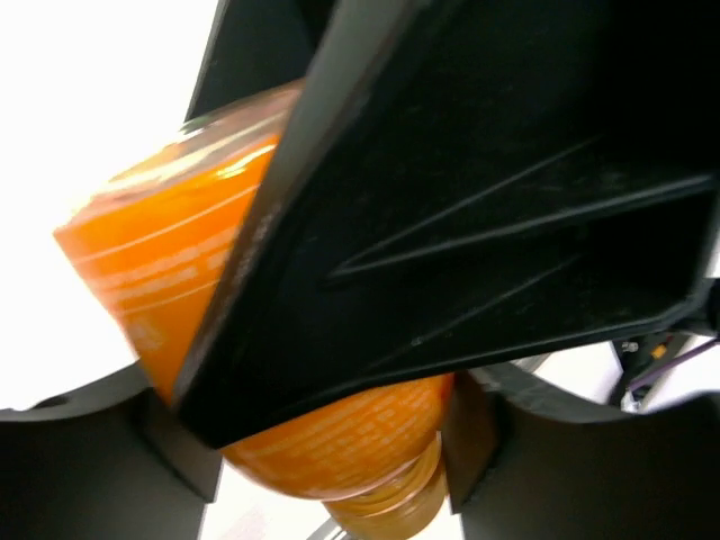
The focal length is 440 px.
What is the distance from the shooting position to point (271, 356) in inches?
2.64

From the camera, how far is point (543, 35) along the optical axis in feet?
0.171

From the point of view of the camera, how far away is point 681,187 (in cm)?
5.7

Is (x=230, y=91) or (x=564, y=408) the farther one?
(x=230, y=91)

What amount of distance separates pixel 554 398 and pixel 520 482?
17mm

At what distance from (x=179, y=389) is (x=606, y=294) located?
0.236 ft

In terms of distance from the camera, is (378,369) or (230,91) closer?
(378,369)

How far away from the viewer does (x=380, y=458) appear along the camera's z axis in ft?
0.297

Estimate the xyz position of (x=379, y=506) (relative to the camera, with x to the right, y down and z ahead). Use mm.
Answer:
(7, 61, 115)

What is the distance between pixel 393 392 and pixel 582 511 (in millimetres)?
39

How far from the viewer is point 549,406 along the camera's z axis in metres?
0.072

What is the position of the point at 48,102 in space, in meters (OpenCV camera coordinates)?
(-0.166, -0.094, 0.239)

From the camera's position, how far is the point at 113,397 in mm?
78

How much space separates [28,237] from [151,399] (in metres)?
0.209

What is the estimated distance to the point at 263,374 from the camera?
0.225ft

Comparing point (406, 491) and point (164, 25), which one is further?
point (164, 25)

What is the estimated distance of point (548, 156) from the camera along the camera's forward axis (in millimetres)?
63
